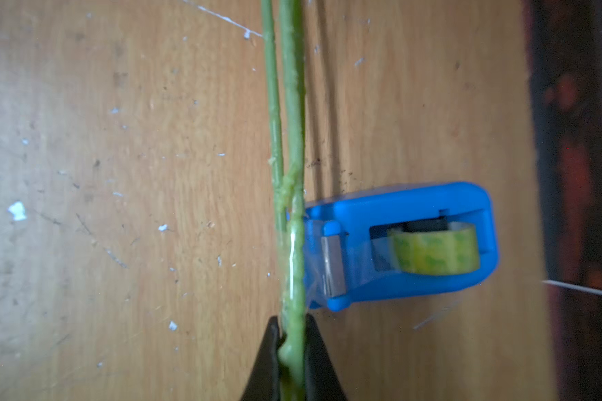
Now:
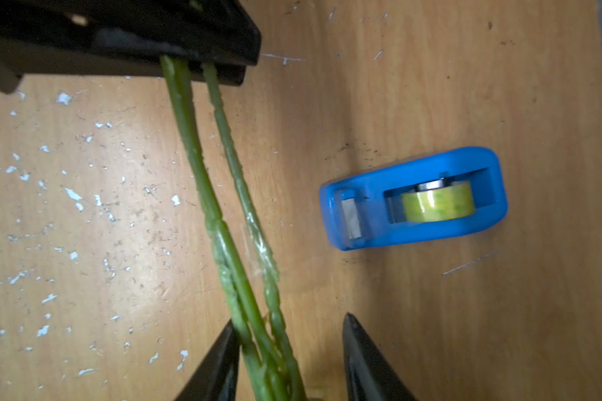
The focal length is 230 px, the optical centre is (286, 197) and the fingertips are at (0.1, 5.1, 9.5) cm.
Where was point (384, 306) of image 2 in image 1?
[351, 377]
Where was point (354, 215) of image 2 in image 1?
[339, 258]
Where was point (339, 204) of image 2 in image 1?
[319, 242]
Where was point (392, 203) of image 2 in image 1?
[377, 243]
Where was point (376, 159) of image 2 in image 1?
[351, 184]
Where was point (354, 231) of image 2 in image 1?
[338, 281]
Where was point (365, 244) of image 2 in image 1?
[348, 300]
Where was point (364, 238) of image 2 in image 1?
[348, 291]
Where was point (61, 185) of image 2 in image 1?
out of view
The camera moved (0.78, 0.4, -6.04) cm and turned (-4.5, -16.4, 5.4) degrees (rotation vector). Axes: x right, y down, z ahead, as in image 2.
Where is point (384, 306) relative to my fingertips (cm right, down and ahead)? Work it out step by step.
In image 1: (351, 377)
Lens distortion: small
Without the rotation = (351, 377) rotated by (4.5, 16.4, -5.4) degrees = (442, 362)
Parallax in x = 442 - 384 = 58 px
Pixels from centre = 442 - 286 = 156 px
Depth = (focal length * move right - pixels from centre * move ahead) / parallax = (230 * 0.78 - 156 * (-6.04)) / 58 = (179.4 - (-942.24)) / 58 = 1121.64 / 58 = 19.3 cm
Right of the camera ≈ 8.2 cm
Down from the camera ≈ 8.5 cm
From the fingertips = (right, down, depth) - fingertips = (8.2, 8.5, 19.3) - (0.1, 5.1, 9.5) = (8.1, 3.4, 9.8) cm
Between the fingers? no
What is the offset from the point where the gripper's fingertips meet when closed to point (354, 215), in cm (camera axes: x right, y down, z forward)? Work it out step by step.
In image 1: (339, 258)
Lens distortion: small
Without the rotation = (339, 258) rotated by (4.5, 16.4, -5.4) degrees = (419, 236)
Parallax in x = 419 - 354 = 65 px
Pixels from centre = 419 - 286 = 133 px
Depth = (focal length * move right - pixels from centre * move ahead) / parallax = (230 * 0.78 - 133 * (-6.04)) / 65 = (179.4 - (-803.32)) / 65 = 982.72 / 65 = 15.1 cm
Right of the camera = (x - centre x) * depth / focal length = (354 - 286) * 15.1 / 230 = 4.5 cm
Down from the camera = (y - centre y) * depth / focal length = (215 - 197) * 15.1 / 230 = 1.2 cm
From the fingertips = (right, down, depth) - fingertips = (4.5, 1.2, 15.1) - (0.1, 5.1, 9.5) = (4.4, -3.9, 5.6) cm
Between the fingers? no
